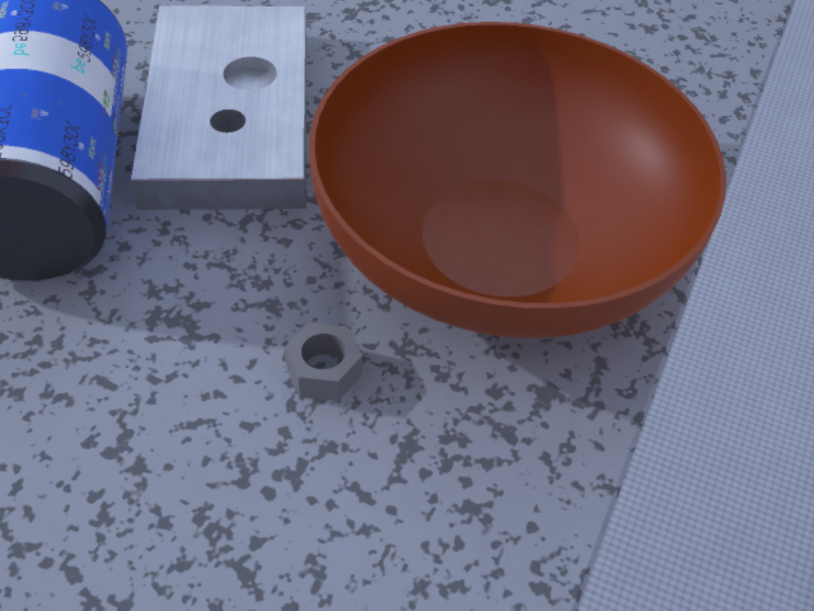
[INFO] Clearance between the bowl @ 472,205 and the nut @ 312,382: 0.02 metres
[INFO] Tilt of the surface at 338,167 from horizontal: 54 deg
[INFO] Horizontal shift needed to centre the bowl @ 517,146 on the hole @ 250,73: 0.14 metres
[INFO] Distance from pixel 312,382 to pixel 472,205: 0.12 metres
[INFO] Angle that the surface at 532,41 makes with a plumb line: 5 deg
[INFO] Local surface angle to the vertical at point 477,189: 90 deg
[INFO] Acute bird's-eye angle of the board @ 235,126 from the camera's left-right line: 87 deg
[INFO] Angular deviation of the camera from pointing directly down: 39 deg
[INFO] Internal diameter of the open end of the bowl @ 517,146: 0.16 metres
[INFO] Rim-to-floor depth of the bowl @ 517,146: 0.05 metres
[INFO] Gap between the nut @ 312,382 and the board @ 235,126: 0.07 metres
